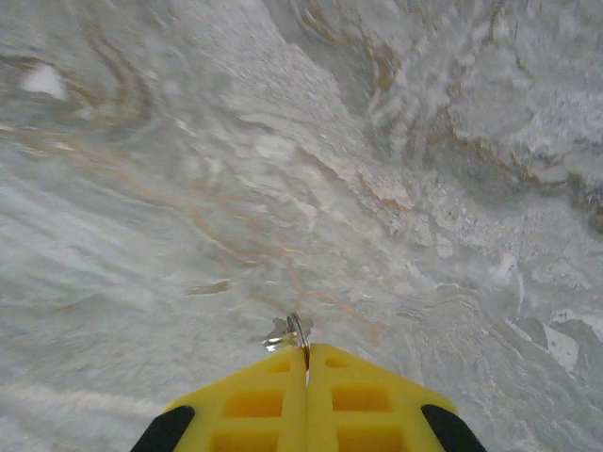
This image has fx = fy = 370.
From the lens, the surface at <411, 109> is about 237 mm away.
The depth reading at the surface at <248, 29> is 222 mm.
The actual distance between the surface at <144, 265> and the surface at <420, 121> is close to 192 mm.
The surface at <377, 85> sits 234 mm from the camera.
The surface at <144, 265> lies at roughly 210 mm from the camera.
